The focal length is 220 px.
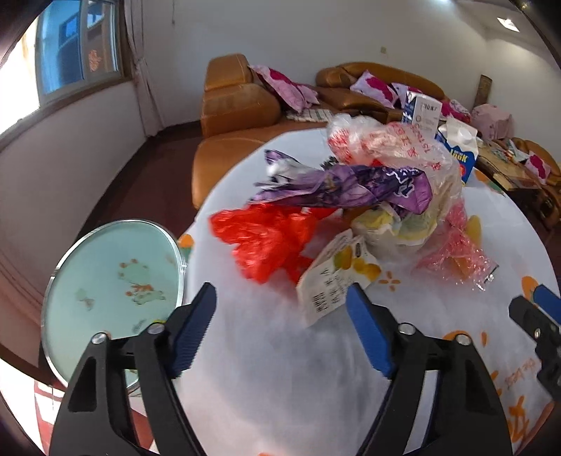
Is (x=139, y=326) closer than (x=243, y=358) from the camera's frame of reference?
No

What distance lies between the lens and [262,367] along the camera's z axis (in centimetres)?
11.1

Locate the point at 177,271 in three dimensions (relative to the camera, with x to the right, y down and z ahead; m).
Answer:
(-0.093, 0.037, 0.177)

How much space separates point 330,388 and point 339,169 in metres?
0.135

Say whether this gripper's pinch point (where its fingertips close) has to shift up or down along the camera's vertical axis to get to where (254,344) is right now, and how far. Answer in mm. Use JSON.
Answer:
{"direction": "down", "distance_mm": 37}

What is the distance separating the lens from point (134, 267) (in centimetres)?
27.4

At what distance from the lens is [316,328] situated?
132mm

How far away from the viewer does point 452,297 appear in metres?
0.145

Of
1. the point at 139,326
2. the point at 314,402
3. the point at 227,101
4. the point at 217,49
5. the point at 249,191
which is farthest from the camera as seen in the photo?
the point at 217,49

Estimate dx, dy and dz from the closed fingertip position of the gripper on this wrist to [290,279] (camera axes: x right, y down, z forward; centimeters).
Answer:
(0.7, 0.2, 2.8)

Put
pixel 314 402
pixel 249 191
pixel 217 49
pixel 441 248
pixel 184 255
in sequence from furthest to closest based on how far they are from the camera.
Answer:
pixel 217 49 > pixel 249 191 > pixel 184 255 > pixel 441 248 > pixel 314 402

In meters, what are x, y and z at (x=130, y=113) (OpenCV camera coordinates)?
(-1.472, -1.144, 1.499)

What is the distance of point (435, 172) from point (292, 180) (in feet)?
0.380

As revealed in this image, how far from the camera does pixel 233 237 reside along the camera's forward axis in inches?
5.45

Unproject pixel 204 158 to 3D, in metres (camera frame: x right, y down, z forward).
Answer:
(-0.313, -0.294, 0.815)

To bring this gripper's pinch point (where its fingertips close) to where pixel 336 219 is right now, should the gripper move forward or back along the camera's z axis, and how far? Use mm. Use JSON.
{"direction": "forward", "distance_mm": 75}

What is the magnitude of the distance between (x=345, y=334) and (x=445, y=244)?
11.6cm

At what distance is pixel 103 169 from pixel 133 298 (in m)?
1.550

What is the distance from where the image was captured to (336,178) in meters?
0.129

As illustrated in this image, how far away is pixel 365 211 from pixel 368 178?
0.040 metres

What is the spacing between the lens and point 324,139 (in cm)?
35.3

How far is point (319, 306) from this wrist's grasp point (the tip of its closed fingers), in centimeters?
3.1

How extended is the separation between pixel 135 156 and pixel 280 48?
1.932m

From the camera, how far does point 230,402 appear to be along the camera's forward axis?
9.6 centimetres

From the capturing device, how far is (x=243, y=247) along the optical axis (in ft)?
0.457

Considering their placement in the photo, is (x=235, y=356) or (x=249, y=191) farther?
(x=249, y=191)

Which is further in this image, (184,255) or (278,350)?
(184,255)
